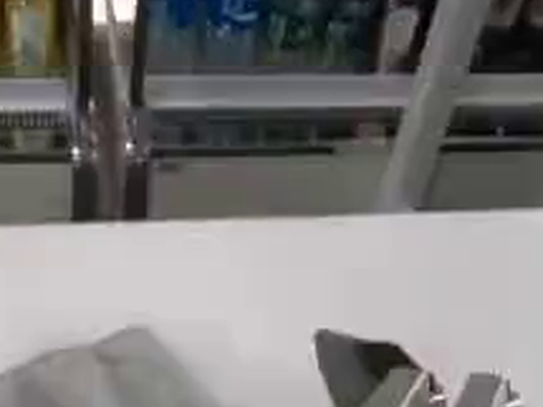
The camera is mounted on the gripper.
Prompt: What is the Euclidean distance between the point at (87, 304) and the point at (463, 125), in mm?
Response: 992 mm.

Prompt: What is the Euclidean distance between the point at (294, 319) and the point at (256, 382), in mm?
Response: 29 mm.

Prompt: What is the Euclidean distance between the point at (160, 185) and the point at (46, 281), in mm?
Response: 784 mm.

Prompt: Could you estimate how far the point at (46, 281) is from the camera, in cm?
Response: 25.8 cm.

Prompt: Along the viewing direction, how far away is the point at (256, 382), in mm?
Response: 243 mm.

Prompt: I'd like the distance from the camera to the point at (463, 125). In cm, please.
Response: 118.6 cm.

